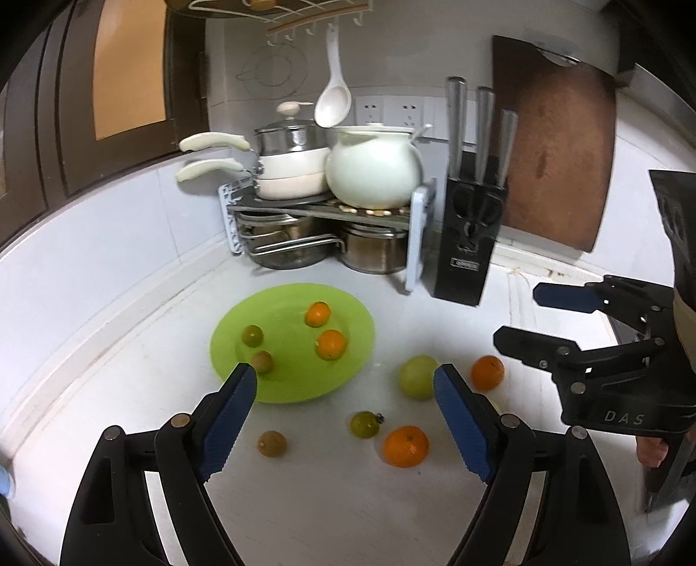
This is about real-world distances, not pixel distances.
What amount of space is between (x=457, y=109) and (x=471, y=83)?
24.8 centimetres

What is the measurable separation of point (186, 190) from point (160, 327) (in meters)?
0.27

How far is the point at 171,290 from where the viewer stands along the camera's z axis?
44.7cm

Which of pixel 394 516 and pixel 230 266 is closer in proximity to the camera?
pixel 394 516

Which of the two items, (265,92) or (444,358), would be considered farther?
(265,92)

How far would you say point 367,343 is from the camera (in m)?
0.33

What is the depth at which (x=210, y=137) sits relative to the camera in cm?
36.2

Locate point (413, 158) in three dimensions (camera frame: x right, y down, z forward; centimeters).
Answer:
(9.9, -20.0, 34.5)

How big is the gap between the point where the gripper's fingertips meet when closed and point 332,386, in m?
0.16

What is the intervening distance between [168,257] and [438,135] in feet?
1.91

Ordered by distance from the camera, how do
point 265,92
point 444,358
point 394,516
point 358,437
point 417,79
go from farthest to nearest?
point 265,92 → point 417,79 → point 444,358 → point 358,437 → point 394,516

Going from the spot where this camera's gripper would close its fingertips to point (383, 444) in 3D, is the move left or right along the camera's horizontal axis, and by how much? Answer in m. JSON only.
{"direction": "right", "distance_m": 0.039}

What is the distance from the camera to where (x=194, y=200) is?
0.46m

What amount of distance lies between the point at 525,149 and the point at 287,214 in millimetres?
456

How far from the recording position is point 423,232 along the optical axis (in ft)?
1.31

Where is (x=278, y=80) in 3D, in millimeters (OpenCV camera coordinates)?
(-142, -456, 419)

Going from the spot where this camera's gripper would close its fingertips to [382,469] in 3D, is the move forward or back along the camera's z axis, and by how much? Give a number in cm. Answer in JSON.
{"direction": "forward", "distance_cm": 8.3}

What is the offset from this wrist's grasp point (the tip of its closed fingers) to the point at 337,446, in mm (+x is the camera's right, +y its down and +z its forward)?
(-7, 115, 106)

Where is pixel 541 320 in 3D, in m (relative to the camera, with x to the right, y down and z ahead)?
(0.336, 0.043, 0.365)

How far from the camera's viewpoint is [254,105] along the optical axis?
0.45m

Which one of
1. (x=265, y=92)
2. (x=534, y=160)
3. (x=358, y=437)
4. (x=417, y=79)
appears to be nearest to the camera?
(x=358, y=437)

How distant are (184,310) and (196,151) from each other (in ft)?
1.13

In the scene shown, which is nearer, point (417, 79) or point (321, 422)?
point (321, 422)

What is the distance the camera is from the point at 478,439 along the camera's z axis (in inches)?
2.66

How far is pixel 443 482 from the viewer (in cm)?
19.4

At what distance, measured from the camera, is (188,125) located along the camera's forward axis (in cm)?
42.8
